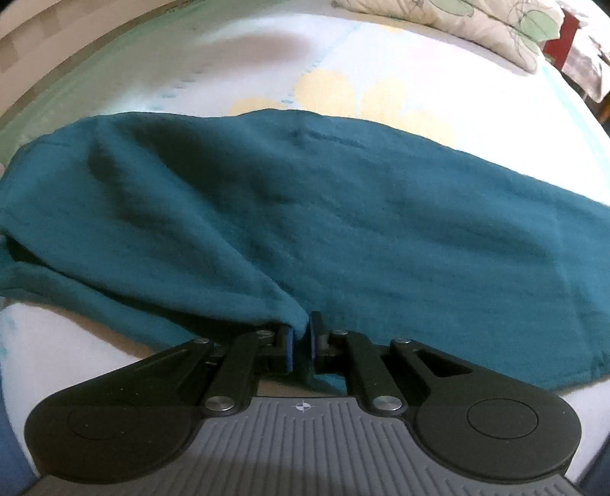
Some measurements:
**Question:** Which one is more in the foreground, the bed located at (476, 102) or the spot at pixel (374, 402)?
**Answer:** spot at pixel (374, 402)

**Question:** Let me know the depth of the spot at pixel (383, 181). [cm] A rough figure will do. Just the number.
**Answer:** 18

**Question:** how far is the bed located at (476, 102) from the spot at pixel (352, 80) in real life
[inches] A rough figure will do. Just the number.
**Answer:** 8

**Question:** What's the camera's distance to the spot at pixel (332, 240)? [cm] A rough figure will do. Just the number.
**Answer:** 16

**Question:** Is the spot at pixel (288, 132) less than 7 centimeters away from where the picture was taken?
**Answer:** no

